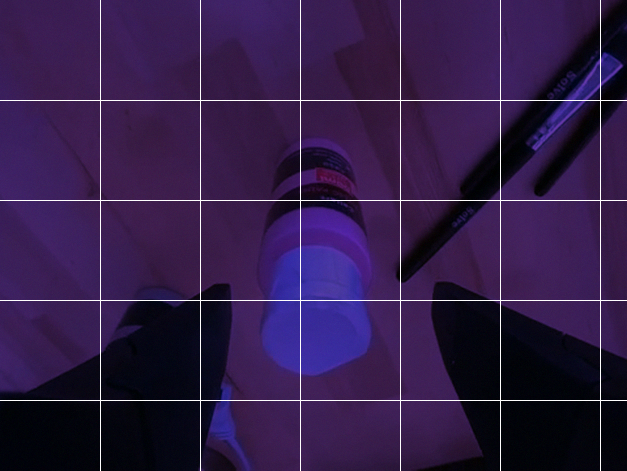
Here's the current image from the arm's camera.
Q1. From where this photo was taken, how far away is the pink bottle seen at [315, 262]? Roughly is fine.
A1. 11 centimetres

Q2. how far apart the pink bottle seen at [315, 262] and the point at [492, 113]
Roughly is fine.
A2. 11 centimetres

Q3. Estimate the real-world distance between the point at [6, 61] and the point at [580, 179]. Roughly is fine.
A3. 24 centimetres

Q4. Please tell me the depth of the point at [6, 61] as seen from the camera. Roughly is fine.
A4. 16 centimetres

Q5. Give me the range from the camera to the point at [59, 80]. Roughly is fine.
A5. 17 centimetres

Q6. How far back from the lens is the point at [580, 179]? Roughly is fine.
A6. 19 centimetres

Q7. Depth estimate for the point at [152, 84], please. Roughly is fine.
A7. 17 centimetres

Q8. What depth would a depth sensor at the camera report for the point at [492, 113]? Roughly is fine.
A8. 17 centimetres

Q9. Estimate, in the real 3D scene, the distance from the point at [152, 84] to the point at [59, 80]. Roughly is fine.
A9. 4 centimetres

